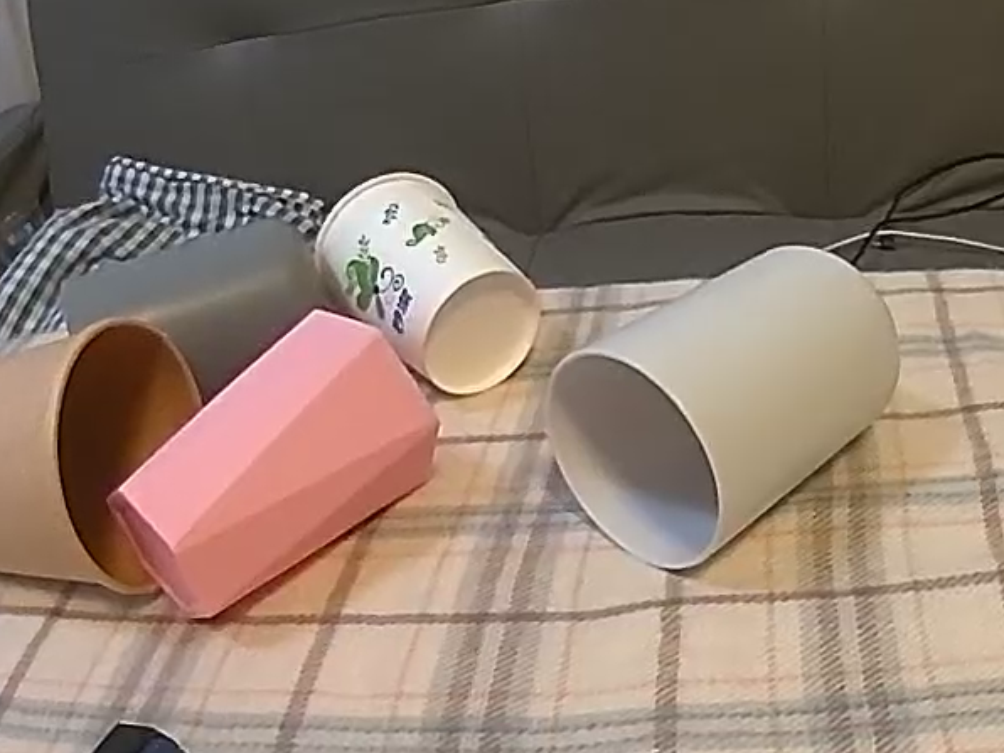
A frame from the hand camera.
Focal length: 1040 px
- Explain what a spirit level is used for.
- A spirit level is used to check whether a surface is perfectly horizontal or vertical.
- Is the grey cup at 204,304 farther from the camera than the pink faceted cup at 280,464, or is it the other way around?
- the grey cup
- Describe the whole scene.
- Several cup-shaped containers lie tipped over on a plaid cloth, including a pink faceted one, a tan one, a white one with green prints, a dark grey one and a pale grey one. A dark checked cloth is bunched up at the left. Behind them is a dark grey padded backrest, with some cables at the right.
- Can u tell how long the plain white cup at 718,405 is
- 12 centimetres
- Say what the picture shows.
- The picture shows a group of differently coloured cup-like containers lying on their sides.
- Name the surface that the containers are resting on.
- They are resting on a beige plaid cloth.
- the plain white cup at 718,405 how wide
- 7 centimetres
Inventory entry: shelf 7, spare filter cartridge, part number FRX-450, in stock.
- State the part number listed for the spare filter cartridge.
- The part number is FRX-450.
